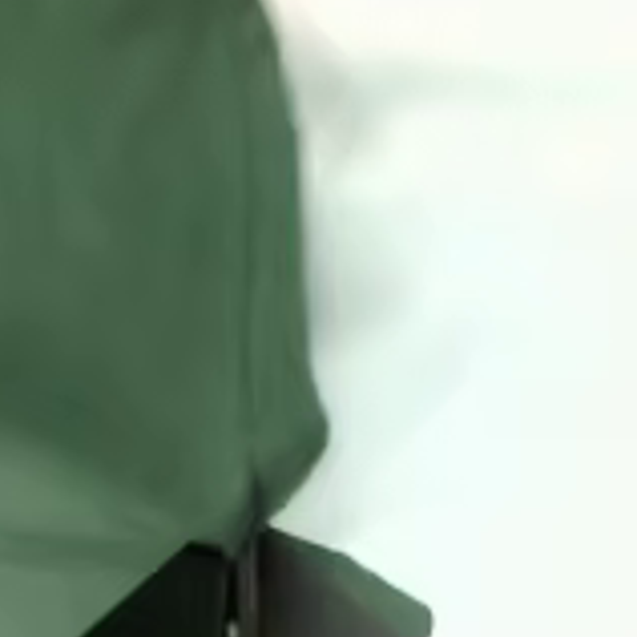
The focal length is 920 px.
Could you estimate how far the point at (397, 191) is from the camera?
0.210 m
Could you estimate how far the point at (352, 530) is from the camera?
0.250 m
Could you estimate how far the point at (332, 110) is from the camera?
0.213 m
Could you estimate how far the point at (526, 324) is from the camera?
0.211 m
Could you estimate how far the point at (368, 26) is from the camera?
0.198 m
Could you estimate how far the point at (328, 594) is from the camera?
0.151 m
